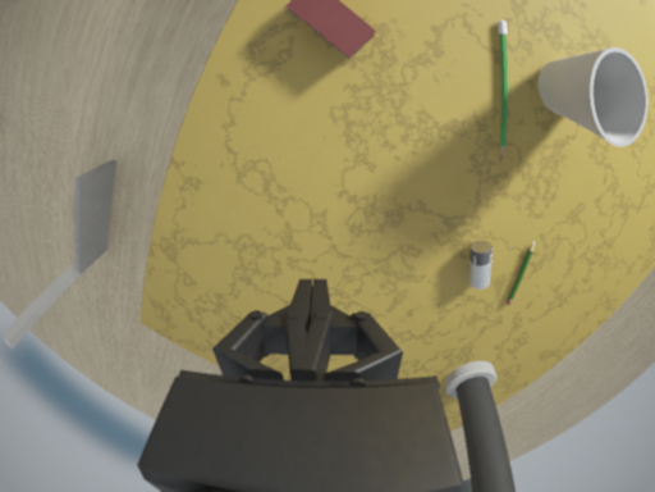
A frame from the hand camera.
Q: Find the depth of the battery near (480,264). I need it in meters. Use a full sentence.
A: The camera is separated from the battery near (480,264) by 0.286 meters.
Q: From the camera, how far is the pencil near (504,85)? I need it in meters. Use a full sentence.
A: The camera is separated from the pencil near (504,85) by 0.206 meters.
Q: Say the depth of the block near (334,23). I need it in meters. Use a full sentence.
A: The camera sees the block near (334,23) at a depth of 0.185 meters.
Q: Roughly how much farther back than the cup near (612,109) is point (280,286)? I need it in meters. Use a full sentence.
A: The front-to-back separation from the cup near (612,109) back to point (280,286) is 0.205 meters.
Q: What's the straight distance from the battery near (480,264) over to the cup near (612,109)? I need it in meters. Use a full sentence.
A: Going straight from the battery near (480,264) to the cup near (612,109) covers 0.218 meters.
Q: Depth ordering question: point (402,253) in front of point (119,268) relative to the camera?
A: yes
